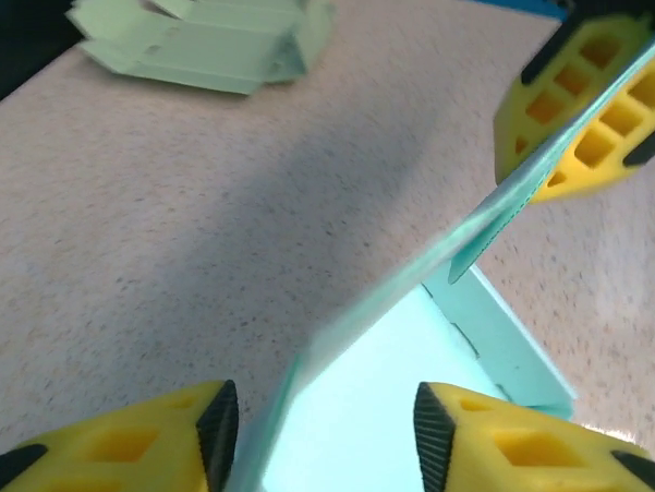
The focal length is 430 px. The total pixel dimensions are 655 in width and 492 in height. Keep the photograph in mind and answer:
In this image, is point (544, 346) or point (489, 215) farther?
point (544, 346)

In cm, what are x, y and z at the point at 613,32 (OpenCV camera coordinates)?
(9.4, -7.0, 14.0)

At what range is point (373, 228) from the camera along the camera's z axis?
345 mm

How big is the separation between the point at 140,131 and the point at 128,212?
0.099 m

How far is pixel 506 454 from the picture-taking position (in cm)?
7.0

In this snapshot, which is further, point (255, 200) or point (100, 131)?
point (100, 131)

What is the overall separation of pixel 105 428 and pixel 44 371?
270 millimetres

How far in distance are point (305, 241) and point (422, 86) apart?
0.733 ft

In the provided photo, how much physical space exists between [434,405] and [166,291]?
0.895 feet

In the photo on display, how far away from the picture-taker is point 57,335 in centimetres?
29.6

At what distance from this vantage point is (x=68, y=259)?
1.081 ft

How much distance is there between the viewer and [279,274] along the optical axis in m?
0.322

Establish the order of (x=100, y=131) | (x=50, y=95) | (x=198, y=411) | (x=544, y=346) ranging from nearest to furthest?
(x=198, y=411)
(x=544, y=346)
(x=100, y=131)
(x=50, y=95)

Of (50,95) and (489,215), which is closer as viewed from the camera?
(489,215)

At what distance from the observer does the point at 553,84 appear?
5.94 inches

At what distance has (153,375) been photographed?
0.921 ft

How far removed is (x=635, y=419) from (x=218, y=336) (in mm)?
274

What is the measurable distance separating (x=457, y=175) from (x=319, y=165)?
12.2 centimetres

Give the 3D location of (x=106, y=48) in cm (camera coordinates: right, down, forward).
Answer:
(-23.0, -20.5, 43.3)

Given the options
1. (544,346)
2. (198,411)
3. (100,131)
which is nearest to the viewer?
(198,411)

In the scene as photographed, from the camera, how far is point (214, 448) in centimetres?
7.8

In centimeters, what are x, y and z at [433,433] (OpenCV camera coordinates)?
(2.0, 3.6, 8.1)

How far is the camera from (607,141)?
14.5 centimetres
